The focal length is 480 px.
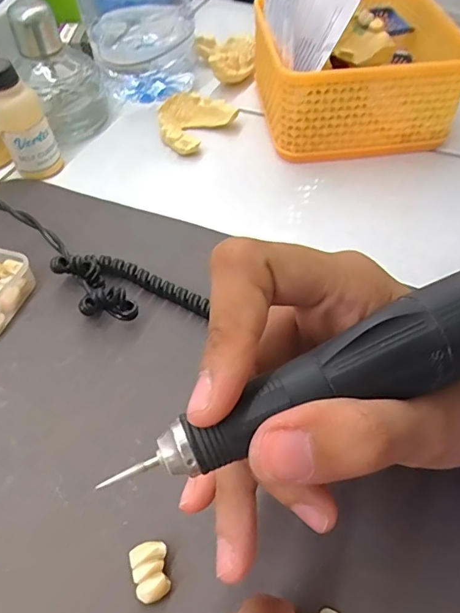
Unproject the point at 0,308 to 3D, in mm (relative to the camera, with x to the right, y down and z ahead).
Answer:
(-124, 1, 263)

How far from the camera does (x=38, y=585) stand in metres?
0.181

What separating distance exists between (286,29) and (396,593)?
317mm

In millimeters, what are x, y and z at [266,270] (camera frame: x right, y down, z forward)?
(9, -9, 125)

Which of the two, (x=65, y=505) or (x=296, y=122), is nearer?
(x=65, y=505)

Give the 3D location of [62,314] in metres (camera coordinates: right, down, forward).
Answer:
(-0.093, 0.004, 0.268)

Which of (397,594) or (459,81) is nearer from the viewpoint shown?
(397,594)

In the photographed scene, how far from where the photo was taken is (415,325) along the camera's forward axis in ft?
0.414

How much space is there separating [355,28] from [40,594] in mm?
387

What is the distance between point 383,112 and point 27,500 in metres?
0.308

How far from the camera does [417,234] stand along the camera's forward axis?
312 mm

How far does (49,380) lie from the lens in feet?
0.798

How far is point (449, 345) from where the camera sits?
0.412ft

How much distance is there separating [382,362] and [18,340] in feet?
0.666

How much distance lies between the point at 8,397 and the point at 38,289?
69mm

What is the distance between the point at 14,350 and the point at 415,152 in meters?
0.297

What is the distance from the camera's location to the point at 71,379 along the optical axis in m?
0.243

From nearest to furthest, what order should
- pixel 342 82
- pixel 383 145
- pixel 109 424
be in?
pixel 109 424, pixel 342 82, pixel 383 145

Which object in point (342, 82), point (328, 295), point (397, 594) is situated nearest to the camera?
point (328, 295)

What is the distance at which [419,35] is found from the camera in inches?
15.03

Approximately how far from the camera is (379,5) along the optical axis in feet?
1.308

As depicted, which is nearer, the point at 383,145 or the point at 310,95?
the point at 310,95

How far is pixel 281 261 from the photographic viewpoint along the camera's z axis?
0.421 ft
